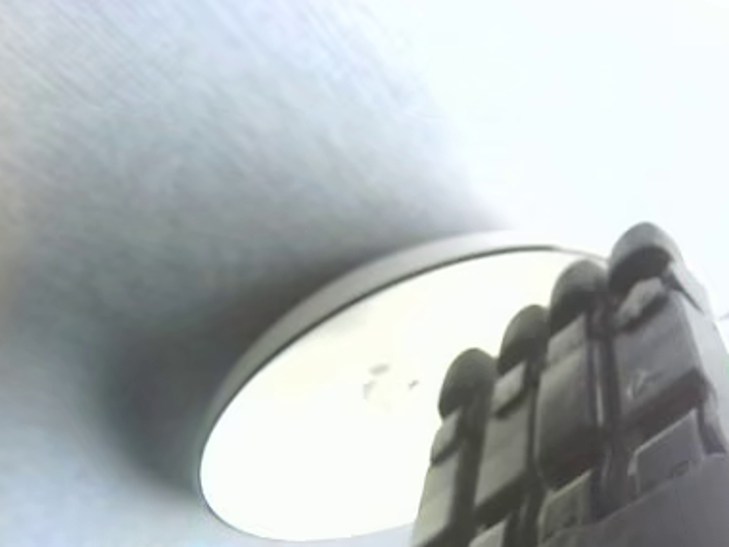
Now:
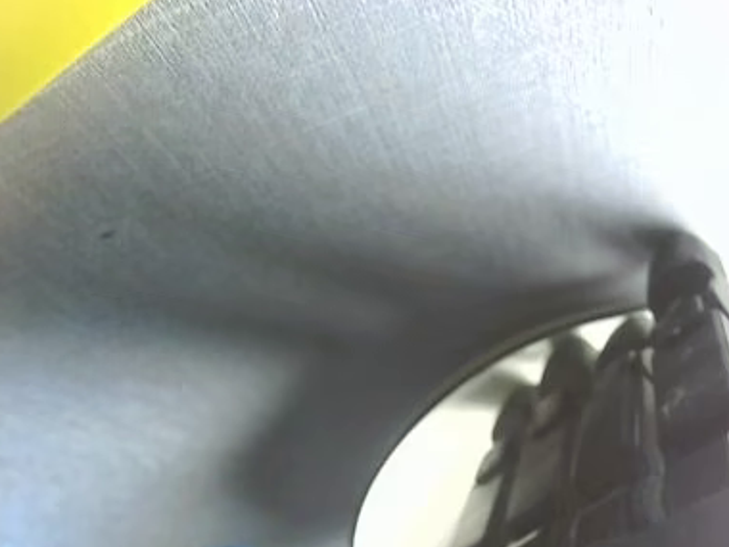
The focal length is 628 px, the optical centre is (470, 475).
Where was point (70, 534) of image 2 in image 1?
out of view
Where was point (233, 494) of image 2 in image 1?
[138, 484]
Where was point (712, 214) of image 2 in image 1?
[426, 44]
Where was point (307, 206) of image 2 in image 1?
out of view
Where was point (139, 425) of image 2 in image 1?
out of view
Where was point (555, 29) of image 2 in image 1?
out of view
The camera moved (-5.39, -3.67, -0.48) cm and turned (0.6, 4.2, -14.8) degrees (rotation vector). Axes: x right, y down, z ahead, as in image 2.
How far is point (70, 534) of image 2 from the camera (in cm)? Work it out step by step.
In image 1: out of view, so can't triangulate
Depth by eye: about 24.6 cm
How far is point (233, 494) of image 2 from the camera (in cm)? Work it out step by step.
In image 1: (138, 484)
Lens distortion: small
With the camera's turn undone = (138, 484) rotated by (-0.6, -4.2, 14.8) degrees = (86, 396)
Disparity in x = 86 - 233 = -147 px
Pixels from centre = 86 - 470 = -384 px
Depth = (focal length * move right - pixels from centre * move ahead) / disparity = (628 * (-5.39) - (-384) * (-0.48)) / (-147) = (-3384.92 - 184.32) / (-147) = -3569.24 / (-147) = 24.3 cm
